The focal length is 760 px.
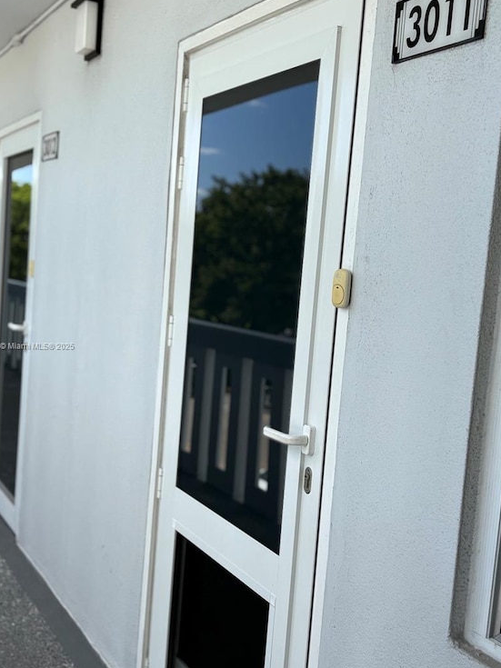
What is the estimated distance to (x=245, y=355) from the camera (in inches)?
150

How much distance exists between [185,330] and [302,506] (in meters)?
0.79

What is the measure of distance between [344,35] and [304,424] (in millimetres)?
897

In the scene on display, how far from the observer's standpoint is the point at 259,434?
149 inches

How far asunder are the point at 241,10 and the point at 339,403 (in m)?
1.13

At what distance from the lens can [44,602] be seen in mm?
3296

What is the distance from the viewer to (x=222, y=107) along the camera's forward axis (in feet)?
7.70

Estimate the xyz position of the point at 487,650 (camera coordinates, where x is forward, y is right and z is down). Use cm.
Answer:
(137, 43, 57)

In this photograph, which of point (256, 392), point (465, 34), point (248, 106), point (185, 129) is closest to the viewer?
point (465, 34)

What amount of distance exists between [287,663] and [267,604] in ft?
0.53

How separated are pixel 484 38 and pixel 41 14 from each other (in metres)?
2.98

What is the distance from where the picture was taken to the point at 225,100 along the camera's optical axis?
2269 millimetres

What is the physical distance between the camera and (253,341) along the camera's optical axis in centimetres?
374

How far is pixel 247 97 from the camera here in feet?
7.51

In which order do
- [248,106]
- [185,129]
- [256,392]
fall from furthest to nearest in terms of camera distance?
[248,106]
[256,392]
[185,129]

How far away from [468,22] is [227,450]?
275 centimetres

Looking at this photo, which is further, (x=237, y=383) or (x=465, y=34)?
(x=237, y=383)

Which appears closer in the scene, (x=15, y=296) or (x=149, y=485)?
(x=149, y=485)

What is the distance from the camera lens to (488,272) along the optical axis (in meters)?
1.35

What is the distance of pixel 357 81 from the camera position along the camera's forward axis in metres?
1.68

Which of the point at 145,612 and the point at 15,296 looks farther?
the point at 15,296

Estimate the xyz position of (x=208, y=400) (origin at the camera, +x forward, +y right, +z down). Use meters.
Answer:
(3.94, -0.22, 0.35)

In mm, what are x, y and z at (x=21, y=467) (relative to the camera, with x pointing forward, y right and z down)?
(3908, -1184, 691)
